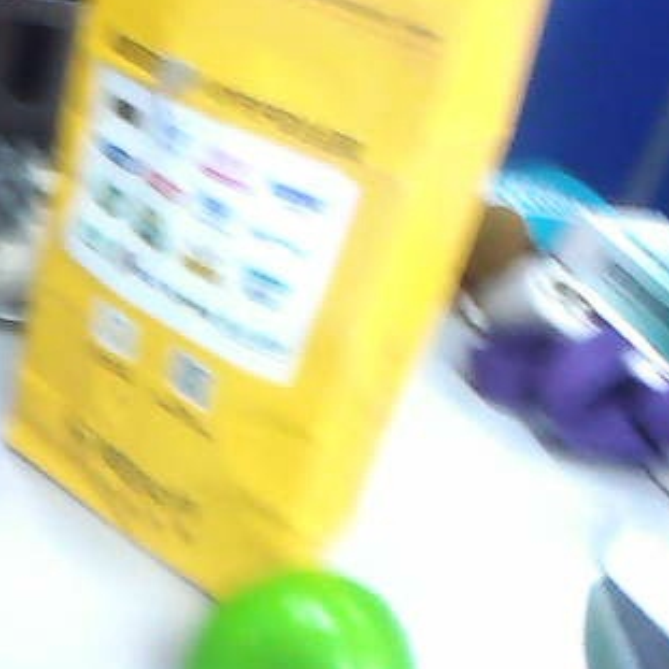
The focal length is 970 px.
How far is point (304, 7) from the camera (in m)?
0.325
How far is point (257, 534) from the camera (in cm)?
39.7
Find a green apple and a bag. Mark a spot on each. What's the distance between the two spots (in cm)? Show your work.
Green apple: at (300, 644), depth ≈ 31.1 cm
Bag: at (300, 63), depth ≈ 33.1 cm
Gap across the image ≈ 18.8 cm
Depth gap = 33.1 − 31.1 = 2.0 cm
Total distance = √(gap across the image² + depth gap²) = √(18.8² + 2.0²) = 18.9 cm
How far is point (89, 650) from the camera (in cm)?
37.5
